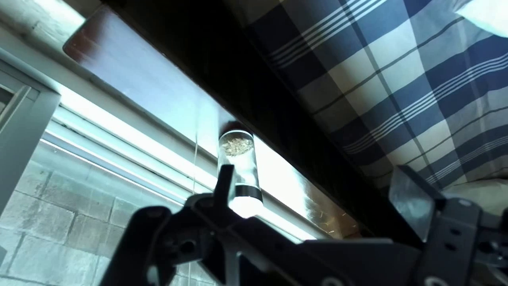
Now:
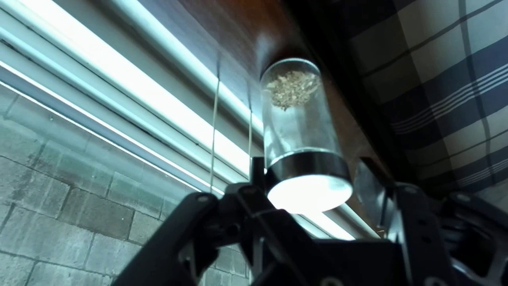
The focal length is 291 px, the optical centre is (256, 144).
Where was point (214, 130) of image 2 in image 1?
[195, 166]
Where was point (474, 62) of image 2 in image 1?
[396, 98]
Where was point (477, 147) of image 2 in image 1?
[417, 160]
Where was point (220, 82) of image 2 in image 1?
[196, 142]
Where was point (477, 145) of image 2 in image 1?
[416, 158]
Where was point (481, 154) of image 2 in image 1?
[422, 165]
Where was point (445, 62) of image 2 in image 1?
[373, 100]
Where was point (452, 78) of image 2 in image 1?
[382, 111]
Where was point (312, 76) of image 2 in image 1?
[247, 140]
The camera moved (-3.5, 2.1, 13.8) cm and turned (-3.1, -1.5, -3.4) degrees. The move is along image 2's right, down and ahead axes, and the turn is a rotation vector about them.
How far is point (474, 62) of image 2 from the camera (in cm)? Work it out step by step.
Same point in image 1: (396, 98)
Lens distortion: small
With the camera's turn undone = (396, 98) rotated by (3.1, 1.5, 3.4) degrees = (410, 90)
Parallax in x = 410 − 474 = -64 px
Pixels from centre = 410 − 256 = 154 px
Depth = (focal length × move right − pixels from centre × move ahead) ÷ parallax = (291 × (-3.5) − 154 × 13.8) ÷ (-64) = (-1018.5 − 2125.2) ÷ (-64) = -3143.7 ÷ (-64) = 49.1 cm
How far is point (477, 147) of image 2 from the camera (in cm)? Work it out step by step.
Same point in image 1: (417, 160)
Lens distortion: small
With the camera's turn undone = (417, 160) rotated by (3.1, 1.5, 3.4) degrees = (426, 154)
Parallax in x = 426 − 477 = -51 px
Pixels from centre = 426 − 256 = 170 px
Depth = (focal length × move right − pixels from centre × move ahead) ÷ parallax = (291 × (-3.5) − 170 × 13.8) ÷ (-51) = (-1018.5 − 2346) ÷ (-51) = -3364.5 ÷ (-51) = 66.0 cm
